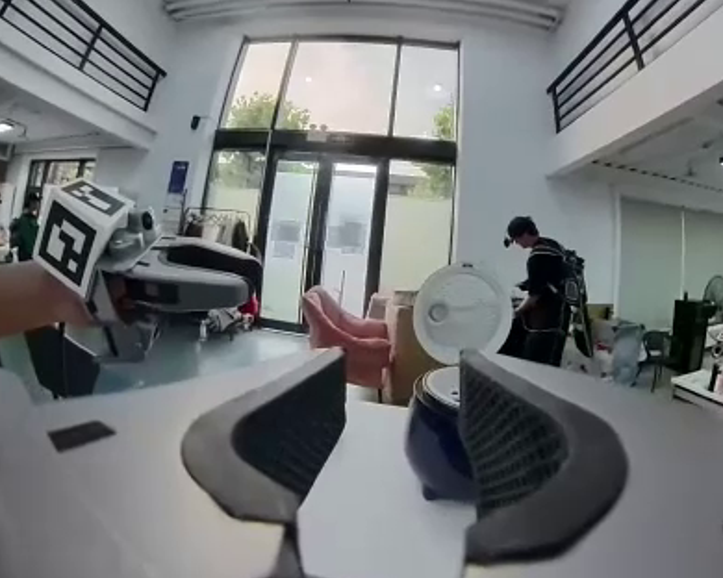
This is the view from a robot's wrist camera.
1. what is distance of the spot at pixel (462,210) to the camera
10.1 feet.
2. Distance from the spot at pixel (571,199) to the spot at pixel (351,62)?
12.1 feet.
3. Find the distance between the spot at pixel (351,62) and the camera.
10.7 feet.
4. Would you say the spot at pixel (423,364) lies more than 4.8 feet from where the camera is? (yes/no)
Yes.
